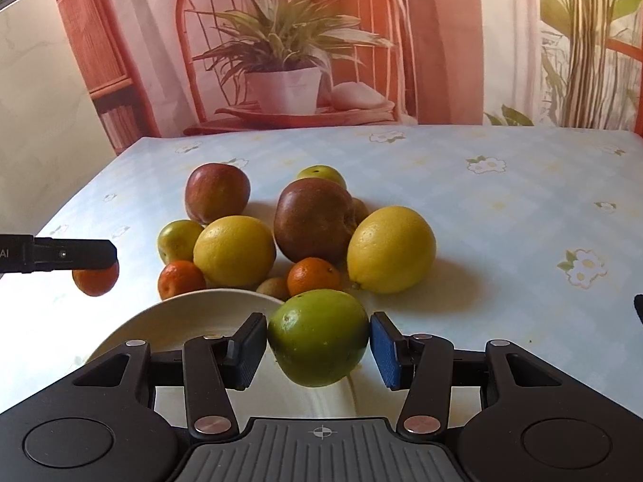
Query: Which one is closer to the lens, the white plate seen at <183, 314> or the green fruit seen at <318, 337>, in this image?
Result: The green fruit.
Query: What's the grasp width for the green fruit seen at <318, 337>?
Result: 3.9cm.
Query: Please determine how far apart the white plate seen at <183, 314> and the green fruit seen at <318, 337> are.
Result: 15.0cm.
